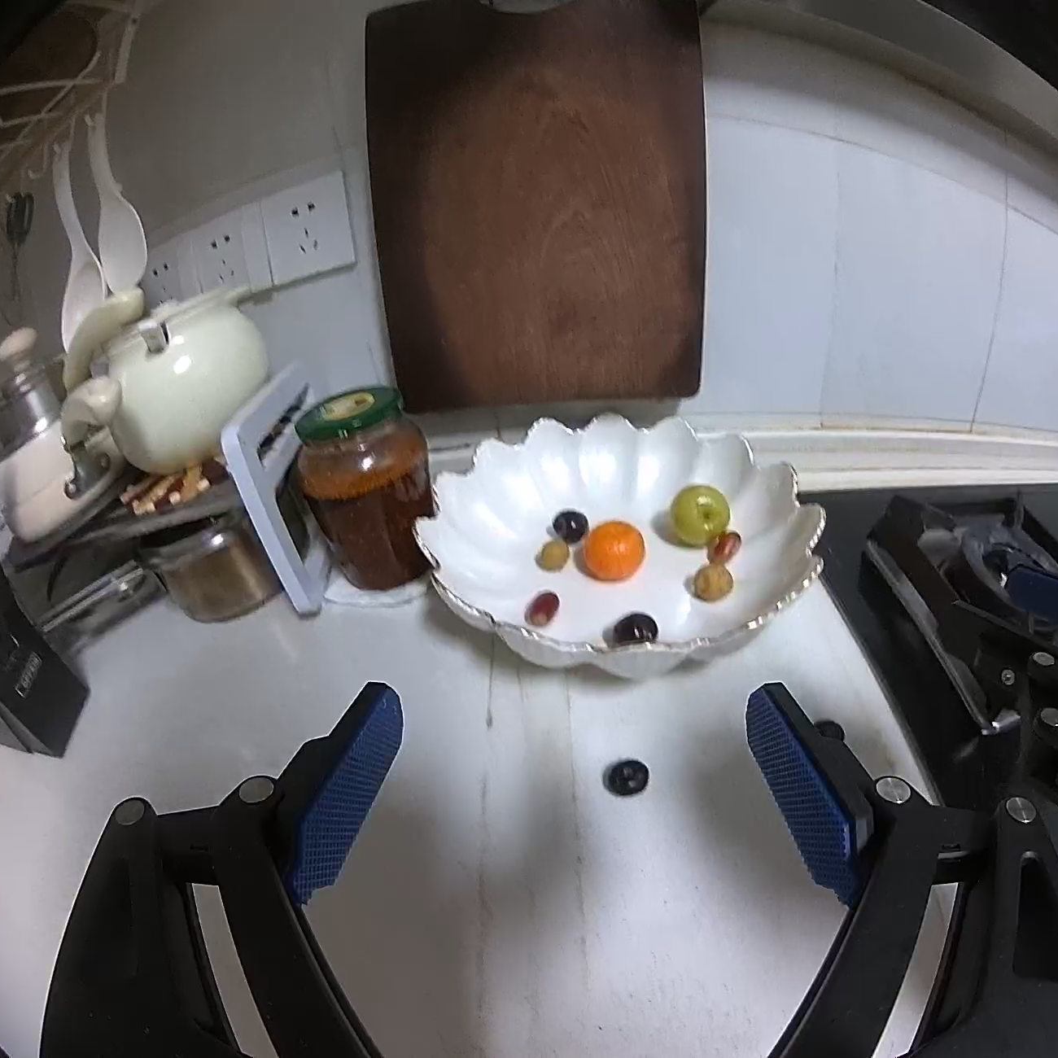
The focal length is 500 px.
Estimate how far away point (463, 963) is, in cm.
17.3
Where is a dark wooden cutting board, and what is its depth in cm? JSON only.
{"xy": [536, 152], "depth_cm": 29.1}
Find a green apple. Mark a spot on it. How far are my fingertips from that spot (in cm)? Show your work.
Where the fingertips would meet: pixel (572, 683), depth ≈ 13.1 cm
Green apple: pixel (699, 512), depth ≈ 36.9 cm
Forward = object depth - fingertip depth = 36.9 - 13.1 = 23.8 cm
Right of the fingertips ≈ 9.5 cm
Down from the fingertips ≈ -6.5 cm
Straight-line distance = sqrt(forward^2 + right^2 + down^2) = sqrt(23.8^2 + 9.5^2 + (-6.5)^2) = 26.4 cm
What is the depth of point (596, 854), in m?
0.219
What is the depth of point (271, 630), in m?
0.354
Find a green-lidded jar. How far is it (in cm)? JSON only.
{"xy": [365, 461], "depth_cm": 31.6}
